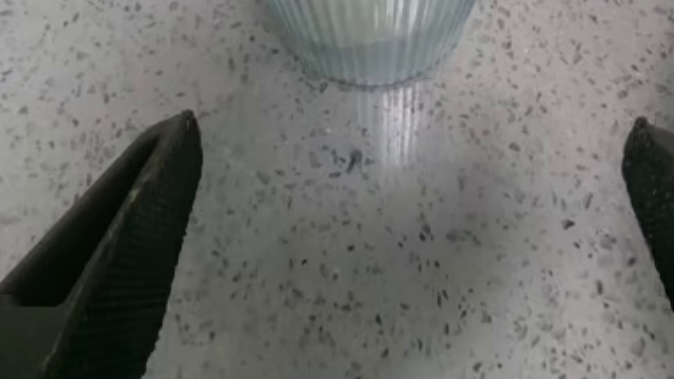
Looking through the camera, the spot at (276, 156) is about 19.8 cm away.
The spot at (373, 120) is at a depth of 19.9 cm.
The depth of the spot at (322, 85) is 20.3 cm.
The depth of the spot at (574, 378) is 17.6 cm.
Along the camera's viewing axis, the spot at (519, 171) is 19.1 cm out.
Measured from the camera, the spot at (535, 64) is 19.9 cm away.
The depth of the spot at (366, 256) is 18.9 cm.
